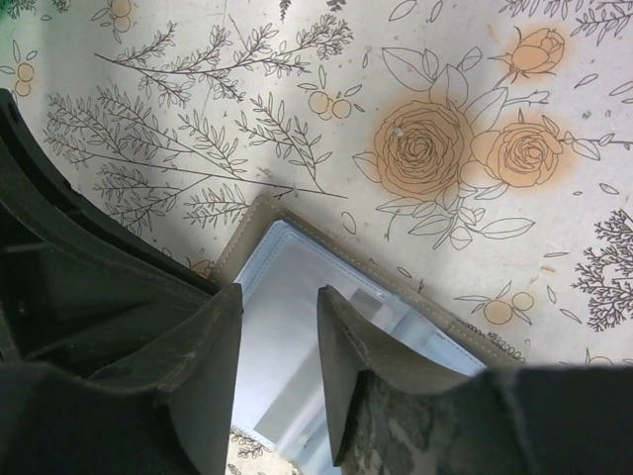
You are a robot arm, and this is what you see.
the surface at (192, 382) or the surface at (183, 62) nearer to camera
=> The surface at (192, 382)
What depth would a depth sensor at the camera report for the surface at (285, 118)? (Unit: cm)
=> 19.1 cm
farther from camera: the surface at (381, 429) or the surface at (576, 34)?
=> The surface at (576, 34)
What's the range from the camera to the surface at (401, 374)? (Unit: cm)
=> 7.5 cm
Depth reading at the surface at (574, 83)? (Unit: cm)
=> 17.7 cm
